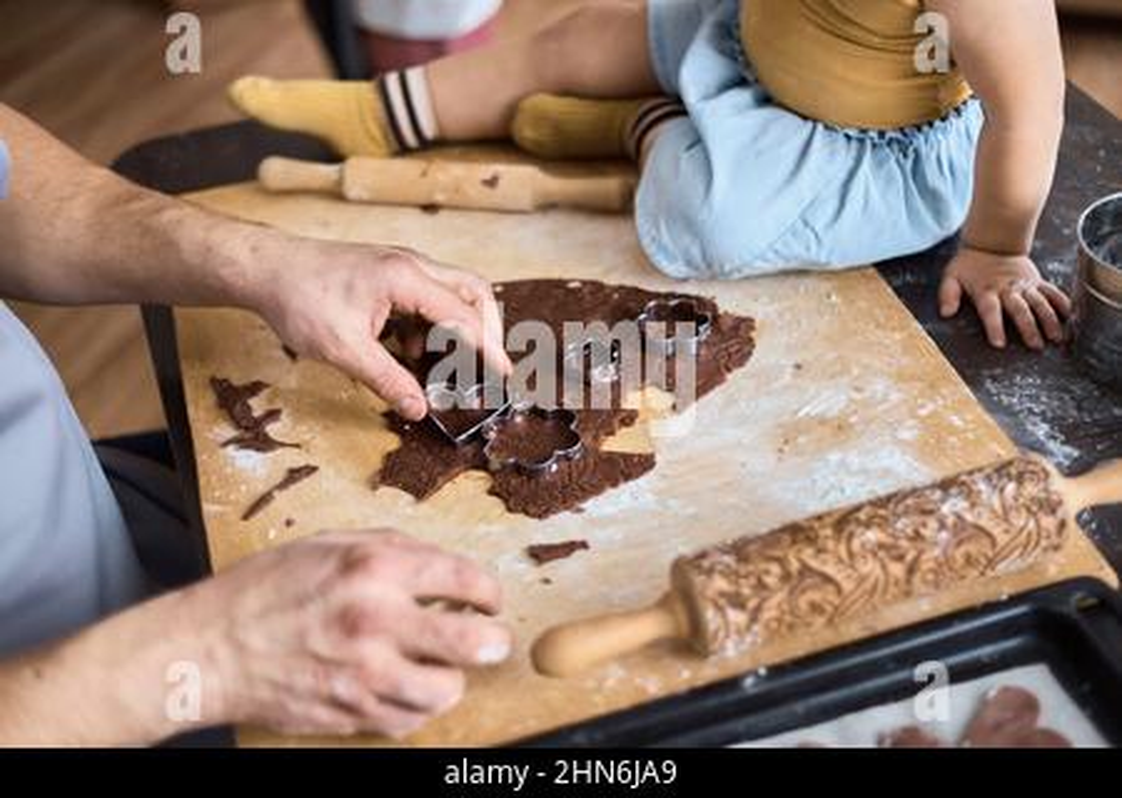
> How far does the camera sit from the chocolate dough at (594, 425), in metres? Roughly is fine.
~1.4 metres
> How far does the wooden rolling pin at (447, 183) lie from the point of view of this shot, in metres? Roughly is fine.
~1.6 metres
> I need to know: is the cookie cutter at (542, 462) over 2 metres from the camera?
no
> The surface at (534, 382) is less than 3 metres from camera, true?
yes
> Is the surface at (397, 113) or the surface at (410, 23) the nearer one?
the surface at (397, 113)
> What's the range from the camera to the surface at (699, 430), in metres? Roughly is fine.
~1.4 metres
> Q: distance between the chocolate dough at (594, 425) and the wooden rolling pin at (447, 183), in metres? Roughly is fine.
~0.3 metres
